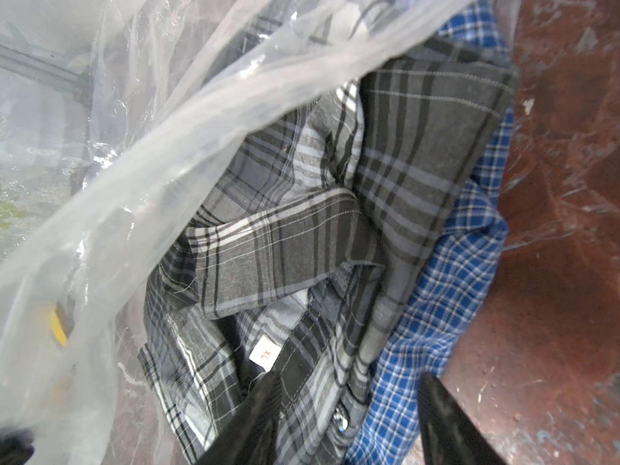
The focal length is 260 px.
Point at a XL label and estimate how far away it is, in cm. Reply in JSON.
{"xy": [266, 352], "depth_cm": 17.1}
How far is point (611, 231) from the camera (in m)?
0.106
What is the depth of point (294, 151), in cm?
15.1
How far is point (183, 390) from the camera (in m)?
0.190
